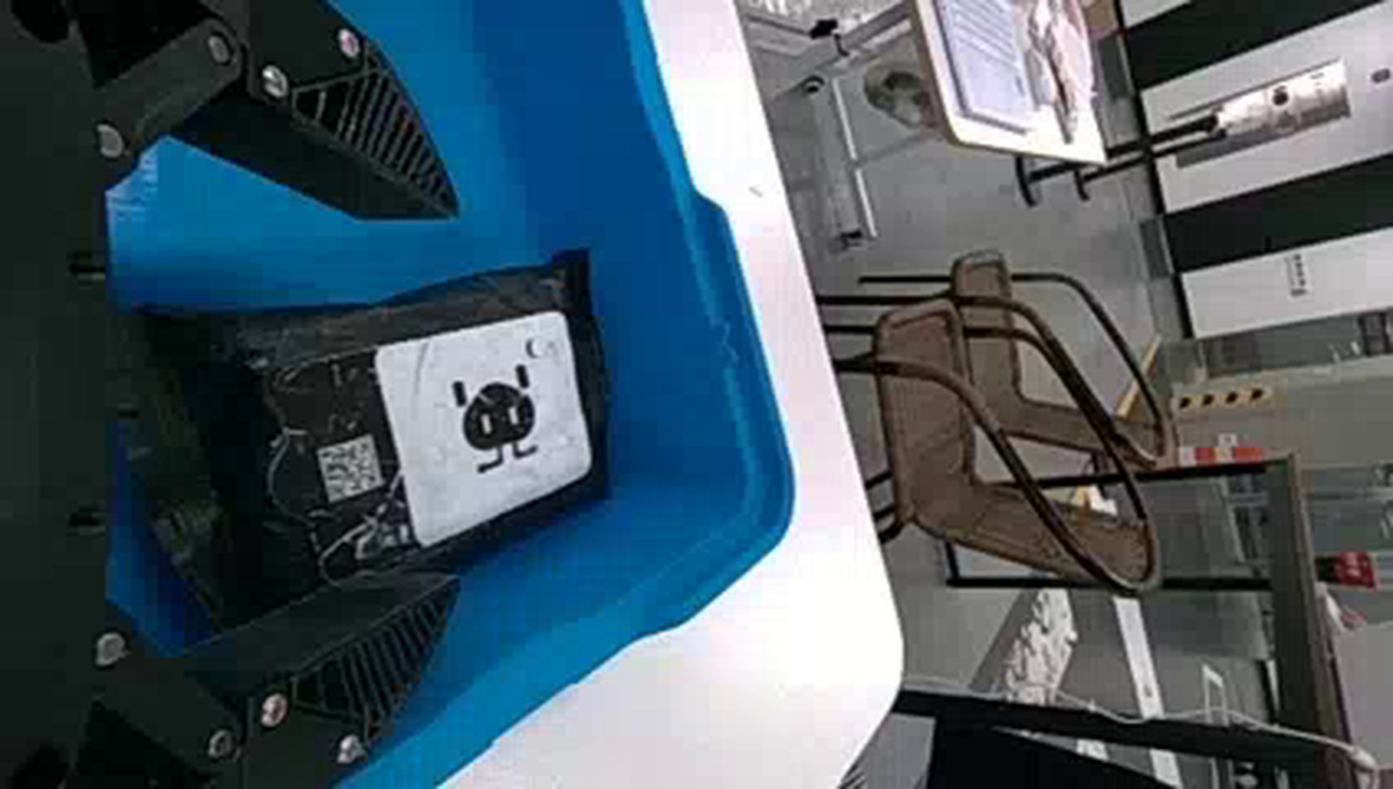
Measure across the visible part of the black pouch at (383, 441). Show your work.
Physical size ~ 12.9 cm
Endpoints: (138, 477), (606, 410)
Size in pixels = sqrt((606 - 138)**2 + (477 - 410)**2) = 473 px
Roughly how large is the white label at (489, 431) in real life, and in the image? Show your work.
Physical size ~ 5.5 cm
Endpoints: (467, 328), (507, 511)
Size in pixels = sqrt((507 - 467)**2 + (511 - 328)**2) = 187 px
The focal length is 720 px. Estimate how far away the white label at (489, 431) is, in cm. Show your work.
Distance = focal length * physical size / size in pixels = 720 * 5.5 / 187 = 21.2 cm
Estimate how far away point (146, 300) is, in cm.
17.8
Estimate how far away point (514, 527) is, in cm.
23.1
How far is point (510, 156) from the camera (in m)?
0.27
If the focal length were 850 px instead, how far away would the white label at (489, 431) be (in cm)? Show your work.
Distance = focal length * physical size / size in pixels = 850 * 5.5 / 187 = 25.0 cm
